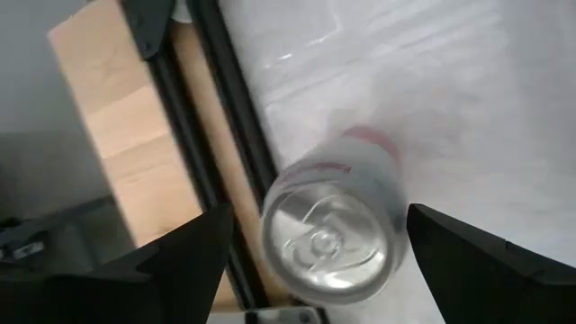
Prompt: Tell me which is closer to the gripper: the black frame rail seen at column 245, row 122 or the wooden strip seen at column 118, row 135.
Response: black frame rail

